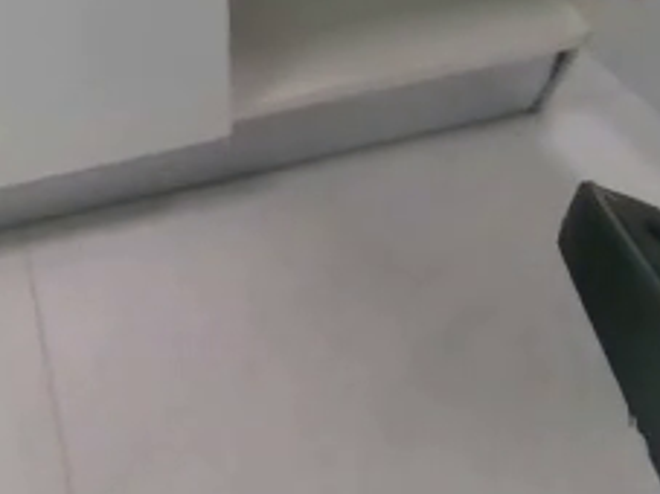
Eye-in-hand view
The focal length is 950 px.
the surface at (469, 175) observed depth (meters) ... 1.07
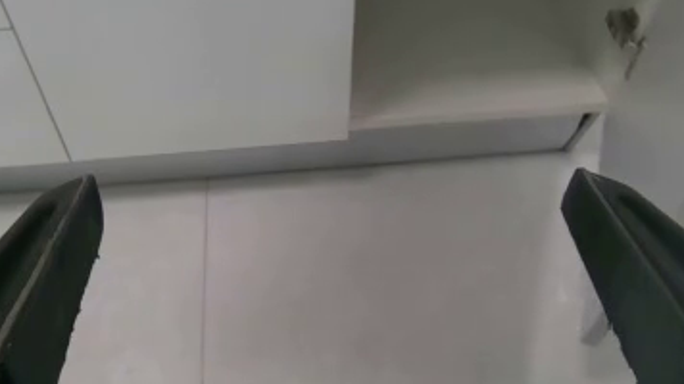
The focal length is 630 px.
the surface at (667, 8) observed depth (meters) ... 0.81
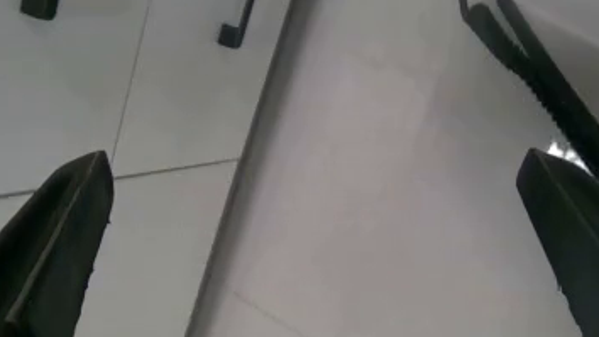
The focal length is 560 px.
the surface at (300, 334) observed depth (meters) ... 0.81
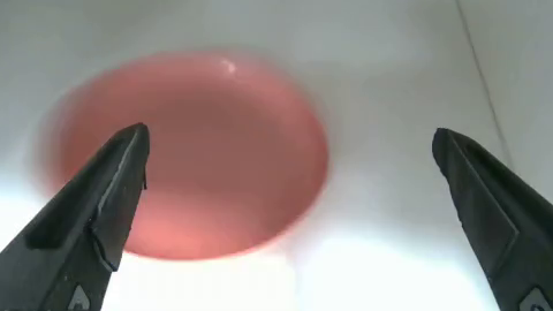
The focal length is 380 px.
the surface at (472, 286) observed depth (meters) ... 0.23
